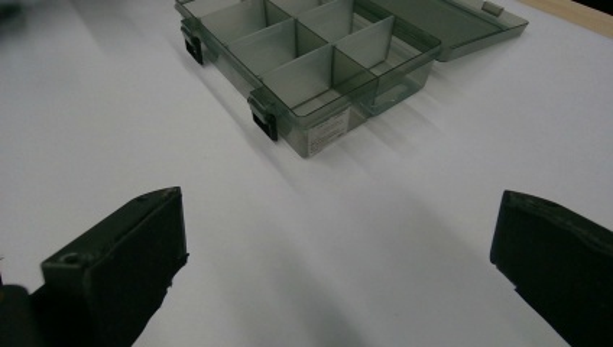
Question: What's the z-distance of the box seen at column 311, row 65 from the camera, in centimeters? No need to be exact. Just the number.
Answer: 23

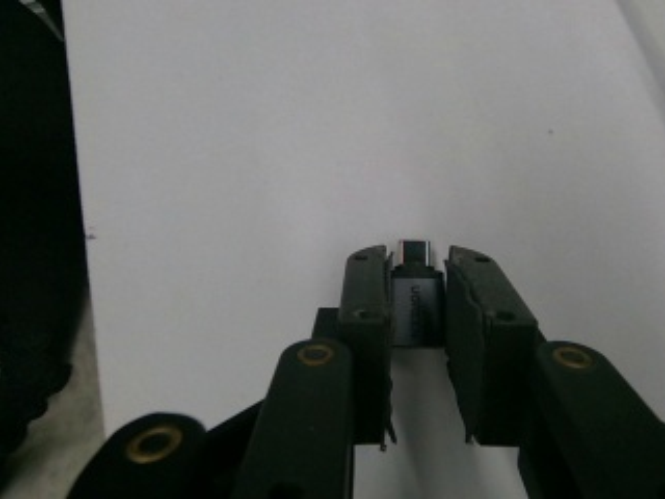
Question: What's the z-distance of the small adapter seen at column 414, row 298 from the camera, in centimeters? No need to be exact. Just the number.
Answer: 9

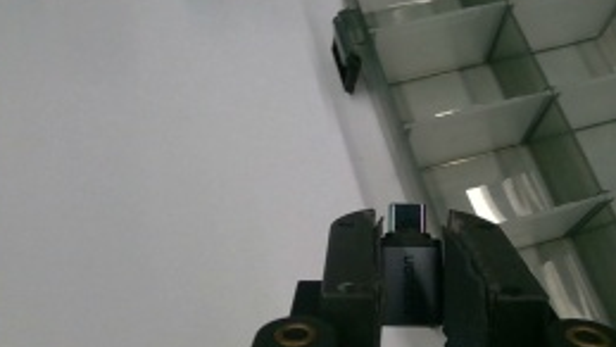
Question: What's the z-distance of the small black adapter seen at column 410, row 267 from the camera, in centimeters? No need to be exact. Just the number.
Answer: 9

